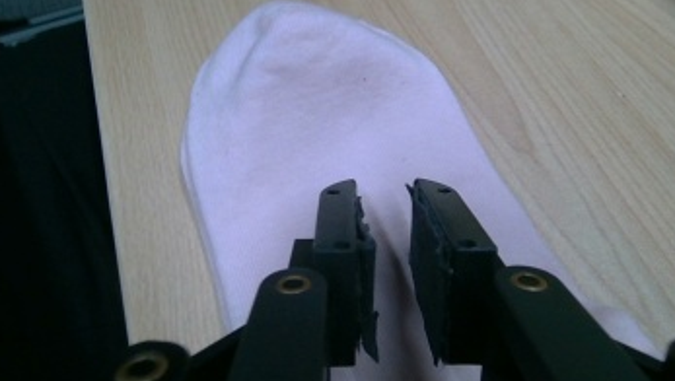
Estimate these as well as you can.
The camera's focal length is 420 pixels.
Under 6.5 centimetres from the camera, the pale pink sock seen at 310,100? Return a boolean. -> False
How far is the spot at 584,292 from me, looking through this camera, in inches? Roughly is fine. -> 4 inches
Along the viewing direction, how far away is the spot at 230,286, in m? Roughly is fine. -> 0.10 metres
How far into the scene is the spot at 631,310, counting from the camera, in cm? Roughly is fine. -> 10 centimetres
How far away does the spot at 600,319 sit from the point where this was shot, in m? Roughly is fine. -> 0.10 metres
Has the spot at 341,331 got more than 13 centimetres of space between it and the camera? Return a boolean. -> False
